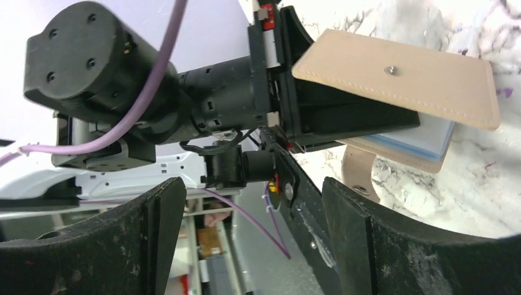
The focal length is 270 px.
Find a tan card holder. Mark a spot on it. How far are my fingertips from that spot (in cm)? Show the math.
Where the fingertips would meet: at (252, 183), depth ≈ 14.9 cm
Tan card holder: at (437, 83), depth ≈ 14.9 cm
Ahead = object depth − fingertip depth = 14.9 − 14.9 = 0.0 cm
Right of the fingertips ≈ 10.4 cm
Down from the fingertips ≈ -5.6 cm
Straight-line distance = √(ahead² + right² + down²) = √(0.0² + 10.4² + (-5.6)²) = 11.8 cm
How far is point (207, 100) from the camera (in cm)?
19.6
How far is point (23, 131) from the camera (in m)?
0.634
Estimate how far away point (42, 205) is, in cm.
36.9
